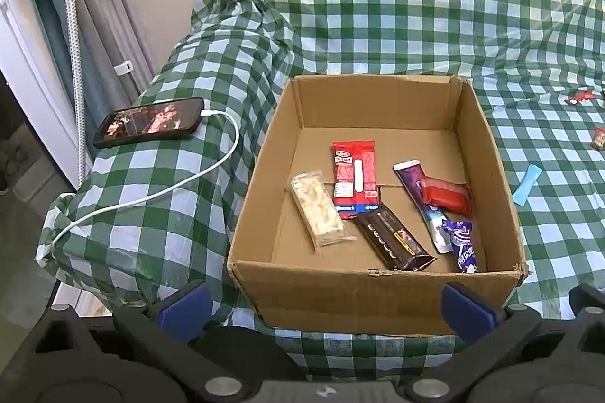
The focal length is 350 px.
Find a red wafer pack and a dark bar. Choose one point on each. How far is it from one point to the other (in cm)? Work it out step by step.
Red wafer pack: pixel (354, 177), depth ≈ 48.5 cm
Dark bar: pixel (394, 239), depth ≈ 40.7 cm
Gap in the image plane ≈ 8.7 cm
Depth gap = 48.5 − 40.7 = 7.8 cm
Straight-line distance = √(gap in the image plane² + depth gap²) = √(8.7² + 7.8²) = 11.7 cm
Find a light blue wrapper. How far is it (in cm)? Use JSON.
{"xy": [526, 183], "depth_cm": 49.1}
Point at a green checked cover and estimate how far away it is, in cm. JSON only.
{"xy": [434, 0], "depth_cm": 65.6}
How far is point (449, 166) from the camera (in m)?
0.50
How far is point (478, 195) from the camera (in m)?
0.43
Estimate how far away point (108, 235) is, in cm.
30.1
